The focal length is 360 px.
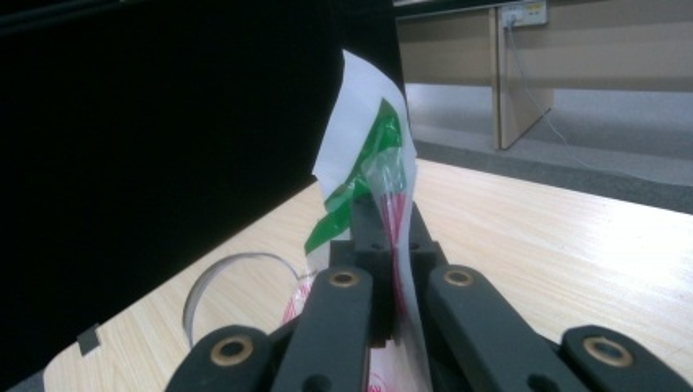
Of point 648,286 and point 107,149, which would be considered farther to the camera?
point 107,149

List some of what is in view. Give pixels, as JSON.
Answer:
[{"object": "thin film", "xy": [396, 245]}]

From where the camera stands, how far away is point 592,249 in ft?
1.232

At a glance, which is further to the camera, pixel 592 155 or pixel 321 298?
pixel 592 155

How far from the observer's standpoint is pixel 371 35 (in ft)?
4.099

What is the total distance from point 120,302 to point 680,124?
7.260 feet

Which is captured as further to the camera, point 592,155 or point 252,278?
point 592,155

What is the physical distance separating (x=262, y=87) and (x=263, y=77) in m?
0.029

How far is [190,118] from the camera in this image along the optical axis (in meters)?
0.940

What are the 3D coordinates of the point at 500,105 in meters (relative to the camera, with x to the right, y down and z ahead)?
(0.705, -0.410, 1.605)

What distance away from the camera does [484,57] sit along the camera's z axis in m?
1.553

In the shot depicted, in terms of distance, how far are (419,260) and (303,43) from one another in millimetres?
1158

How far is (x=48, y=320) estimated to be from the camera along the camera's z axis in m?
0.859

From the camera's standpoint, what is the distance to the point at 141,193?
89.7cm

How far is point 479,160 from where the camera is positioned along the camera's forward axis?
1705mm

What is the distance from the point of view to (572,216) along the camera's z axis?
423 mm

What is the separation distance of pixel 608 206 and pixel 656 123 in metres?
1.629

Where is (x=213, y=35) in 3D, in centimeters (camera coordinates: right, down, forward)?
(-35.5, -43.3, 95.1)
